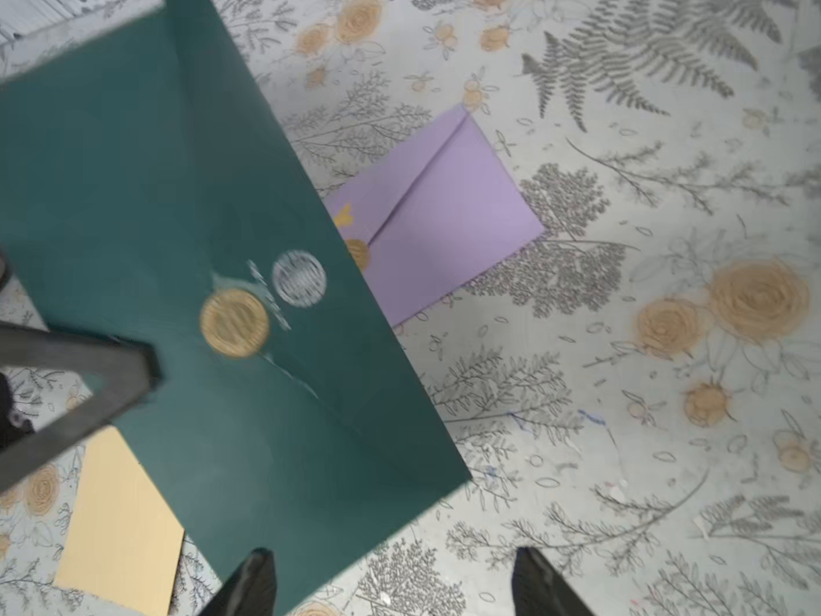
A list of the two items meant to run from left to right was accidentally written right to left. Which item heads that mistaken list, the gold seal or the purple envelope?
the purple envelope
To drag a selection box from the center of the purple envelope to the center of the gold seal in top-origin pixel coordinates, would the y displacement be positive or negative?
positive
Rotating the picture 90 degrees counterclockwise, which would sit farther left, the gold seal or the purple envelope?
the purple envelope
Supposing the image were spun a quarter turn four times, would the gold seal lie to the left or right of the purple envelope?
left
To touch the purple envelope, would the camera have to travel farther than the gold seal is from it?
yes
